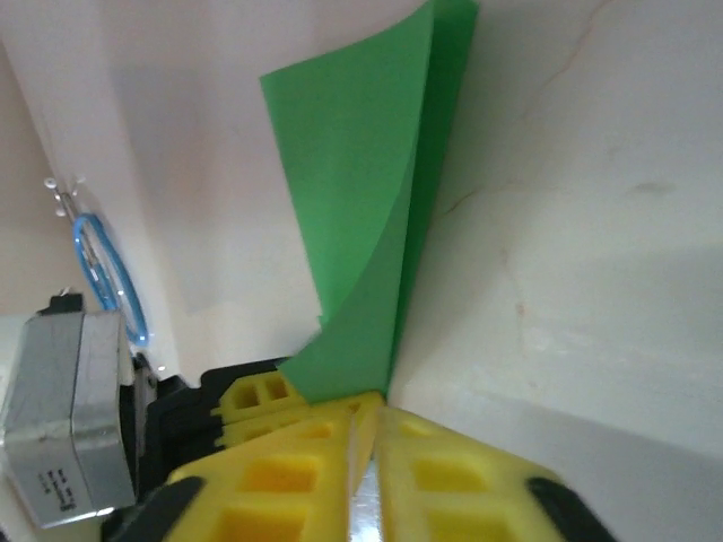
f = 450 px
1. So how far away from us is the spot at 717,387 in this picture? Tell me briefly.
The camera is 3.7 inches from the spot at 717,387.
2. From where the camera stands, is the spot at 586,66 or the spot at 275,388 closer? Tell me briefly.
The spot at 586,66 is nearer.
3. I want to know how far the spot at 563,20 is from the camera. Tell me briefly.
Roughly 3.6 inches.
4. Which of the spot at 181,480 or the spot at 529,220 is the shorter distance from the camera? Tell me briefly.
Looks like the spot at 181,480.
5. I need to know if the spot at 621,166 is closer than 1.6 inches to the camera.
no
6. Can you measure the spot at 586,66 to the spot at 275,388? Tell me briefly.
Around 5.8 inches, point to point.
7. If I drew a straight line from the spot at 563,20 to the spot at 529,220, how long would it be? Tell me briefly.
Roughly 1.7 inches.
